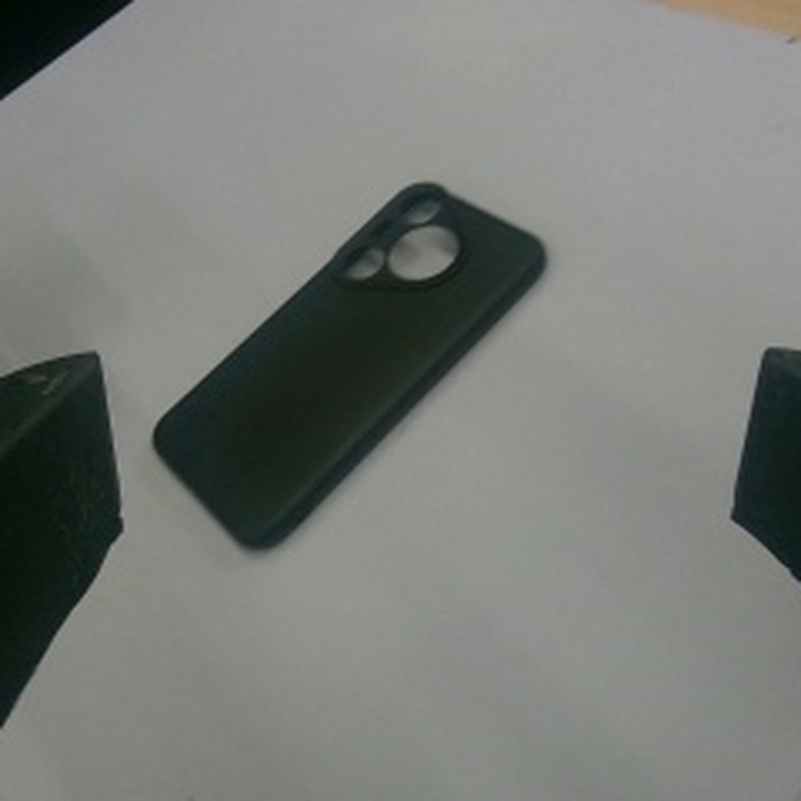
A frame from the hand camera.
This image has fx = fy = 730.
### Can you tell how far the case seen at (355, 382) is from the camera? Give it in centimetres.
Approx. 27.4 centimetres

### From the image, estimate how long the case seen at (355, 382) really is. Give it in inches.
Approx. 6.4 inches

